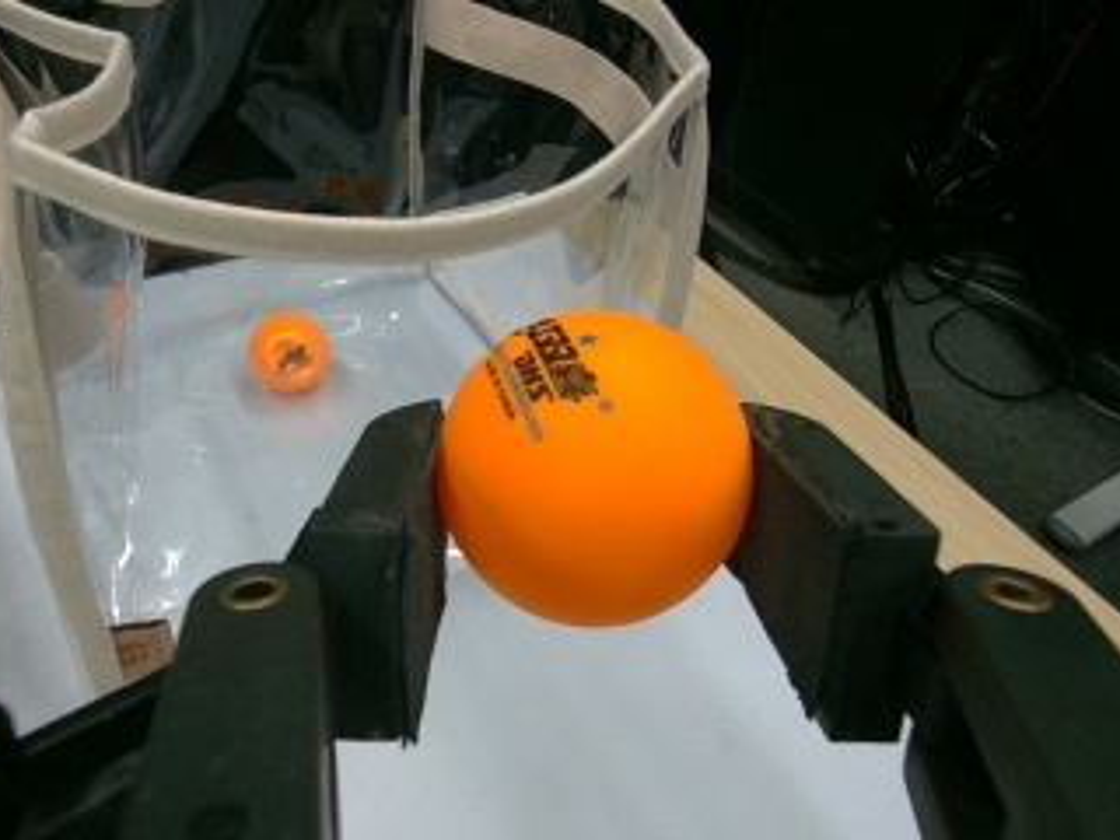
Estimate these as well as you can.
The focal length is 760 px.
Could a parallel gripper set to 1.7 centimeters close around the orange ball at (288, 344)? Answer yes or no.
no
I want to know how far the bag at (400, 166) is from the orange ball at (288, 344).
It's about 12.4 centimeters.
